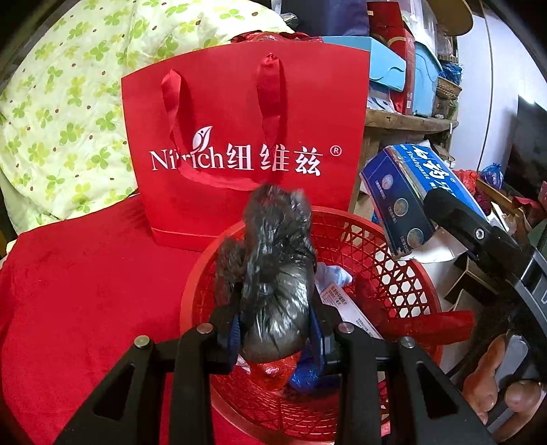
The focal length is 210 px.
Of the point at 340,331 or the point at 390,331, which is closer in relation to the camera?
the point at 340,331

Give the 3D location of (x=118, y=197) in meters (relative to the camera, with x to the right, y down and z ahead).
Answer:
(-0.583, -0.138, 0.624)

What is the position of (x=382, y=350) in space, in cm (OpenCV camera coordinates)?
(4.4, 4.6, 6.7)

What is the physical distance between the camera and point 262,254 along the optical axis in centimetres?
9.9

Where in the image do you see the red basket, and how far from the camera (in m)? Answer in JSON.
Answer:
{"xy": [393, 270], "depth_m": 0.211}

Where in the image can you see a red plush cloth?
(85, 291)

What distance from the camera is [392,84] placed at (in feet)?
1.24

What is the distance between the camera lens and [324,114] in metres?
0.20

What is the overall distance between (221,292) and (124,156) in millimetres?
848

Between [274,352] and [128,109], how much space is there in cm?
35.5

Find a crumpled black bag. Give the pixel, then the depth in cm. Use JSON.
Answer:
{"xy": [274, 274], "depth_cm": 9.8}

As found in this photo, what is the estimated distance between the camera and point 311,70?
0.560 feet

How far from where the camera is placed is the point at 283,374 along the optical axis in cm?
13.7

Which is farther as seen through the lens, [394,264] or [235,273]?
[394,264]

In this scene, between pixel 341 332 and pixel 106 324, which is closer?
pixel 341 332

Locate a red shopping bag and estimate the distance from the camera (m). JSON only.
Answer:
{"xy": [246, 137], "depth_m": 0.235}

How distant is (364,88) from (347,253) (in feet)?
0.66

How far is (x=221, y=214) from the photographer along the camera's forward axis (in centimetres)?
30.6

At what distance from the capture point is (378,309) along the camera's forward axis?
20.5cm

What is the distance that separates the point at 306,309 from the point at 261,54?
0.793ft

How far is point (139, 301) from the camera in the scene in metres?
0.28
